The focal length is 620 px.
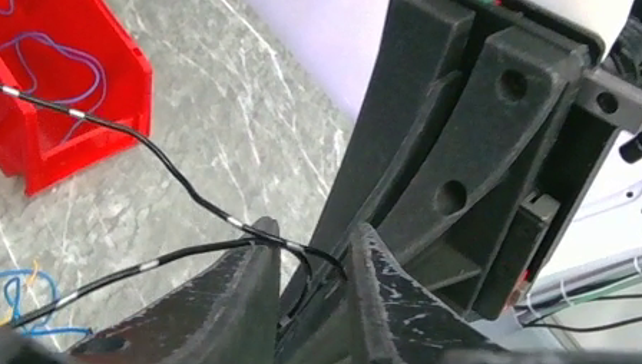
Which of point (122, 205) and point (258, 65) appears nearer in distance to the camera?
point (122, 205)

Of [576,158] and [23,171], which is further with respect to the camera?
[23,171]

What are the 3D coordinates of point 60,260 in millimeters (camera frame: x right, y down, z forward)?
(-190, 57, 459)

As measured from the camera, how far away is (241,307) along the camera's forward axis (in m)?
0.092

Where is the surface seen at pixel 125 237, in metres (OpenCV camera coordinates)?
(-0.157, 0.044, 0.506)

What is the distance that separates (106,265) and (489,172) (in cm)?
39.3

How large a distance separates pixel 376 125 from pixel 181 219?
1.339 feet

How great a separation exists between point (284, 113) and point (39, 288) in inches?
14.14

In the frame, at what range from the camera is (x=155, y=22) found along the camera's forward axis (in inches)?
25.16

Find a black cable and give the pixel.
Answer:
(92,116)

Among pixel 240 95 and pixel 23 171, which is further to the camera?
pixel 240 95

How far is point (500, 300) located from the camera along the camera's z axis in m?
0.201

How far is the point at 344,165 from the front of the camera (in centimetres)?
17.7

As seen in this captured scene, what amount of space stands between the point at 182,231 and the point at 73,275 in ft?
0.355

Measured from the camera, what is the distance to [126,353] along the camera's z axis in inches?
2.89

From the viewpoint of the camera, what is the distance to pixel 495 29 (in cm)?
15.9

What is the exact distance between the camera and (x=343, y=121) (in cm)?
80.6

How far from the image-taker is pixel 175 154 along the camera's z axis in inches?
22.87
